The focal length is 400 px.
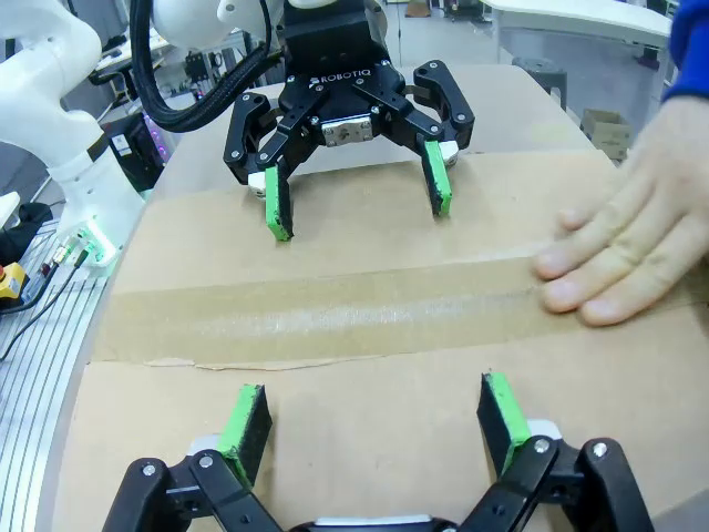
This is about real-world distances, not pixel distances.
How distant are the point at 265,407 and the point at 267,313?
5.8 centimetres

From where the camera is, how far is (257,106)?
9.00 inches

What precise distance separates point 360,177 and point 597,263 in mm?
158

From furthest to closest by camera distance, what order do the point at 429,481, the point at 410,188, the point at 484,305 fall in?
the point at 410,188
the point at 484,305
the point at 429,481

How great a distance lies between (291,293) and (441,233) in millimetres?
91

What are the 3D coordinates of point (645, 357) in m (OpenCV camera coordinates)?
(0.126, 0.033, 0.137)

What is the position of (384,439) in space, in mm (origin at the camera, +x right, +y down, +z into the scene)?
(13, 57, 137)

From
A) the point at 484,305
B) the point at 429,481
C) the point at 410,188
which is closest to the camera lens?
the point at 429,481

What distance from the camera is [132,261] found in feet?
0.81

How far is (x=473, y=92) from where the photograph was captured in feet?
1.76

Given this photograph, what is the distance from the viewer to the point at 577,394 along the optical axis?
13.4 centimetres

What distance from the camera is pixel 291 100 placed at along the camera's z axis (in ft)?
0.73

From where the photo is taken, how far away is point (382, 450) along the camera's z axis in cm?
13.4

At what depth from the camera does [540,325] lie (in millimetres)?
162

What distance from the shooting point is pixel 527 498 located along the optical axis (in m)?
0.07

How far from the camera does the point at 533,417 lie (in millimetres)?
132

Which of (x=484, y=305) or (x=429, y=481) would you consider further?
(x=484, y=305)

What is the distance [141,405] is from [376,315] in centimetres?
11.4

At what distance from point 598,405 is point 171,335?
19.3 centimetres

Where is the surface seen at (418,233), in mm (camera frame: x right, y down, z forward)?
(39, -26, 223)

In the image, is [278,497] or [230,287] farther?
[230,287]

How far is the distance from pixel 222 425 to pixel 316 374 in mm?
44

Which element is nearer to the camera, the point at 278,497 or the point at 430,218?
the point at 278,497
